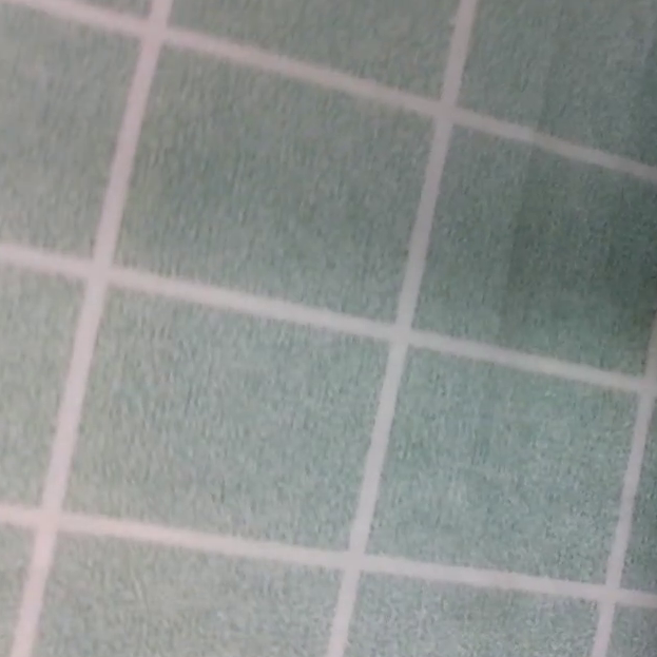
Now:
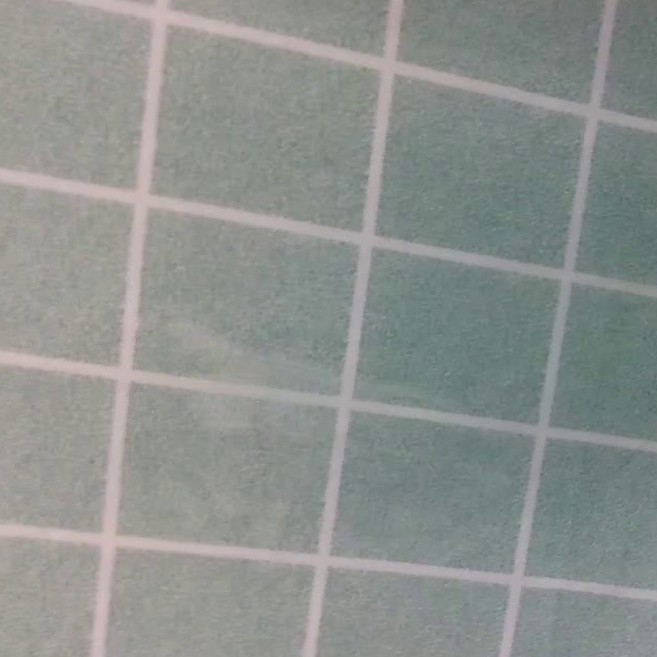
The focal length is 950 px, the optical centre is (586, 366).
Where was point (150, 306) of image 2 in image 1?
out of view
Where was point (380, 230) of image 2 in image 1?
out of view
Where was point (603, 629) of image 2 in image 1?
out of view
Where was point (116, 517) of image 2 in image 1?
out of view
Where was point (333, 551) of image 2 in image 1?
out of view
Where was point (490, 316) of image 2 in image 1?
out of view
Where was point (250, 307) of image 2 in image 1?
out of view
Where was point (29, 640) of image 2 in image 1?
out of view
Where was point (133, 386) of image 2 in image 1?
out of view
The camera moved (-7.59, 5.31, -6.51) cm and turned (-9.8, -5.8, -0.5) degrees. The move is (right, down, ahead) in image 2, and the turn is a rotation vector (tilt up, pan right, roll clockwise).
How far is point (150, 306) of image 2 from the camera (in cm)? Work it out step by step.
Same point in image 1: out of view, so can't triangulate
Estimated depth ≈ 22.0 cm
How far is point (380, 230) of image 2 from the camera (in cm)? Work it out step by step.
Same point in image 1: out of view, so can't triangulate
Estimated depth ≈ 22.7 cm
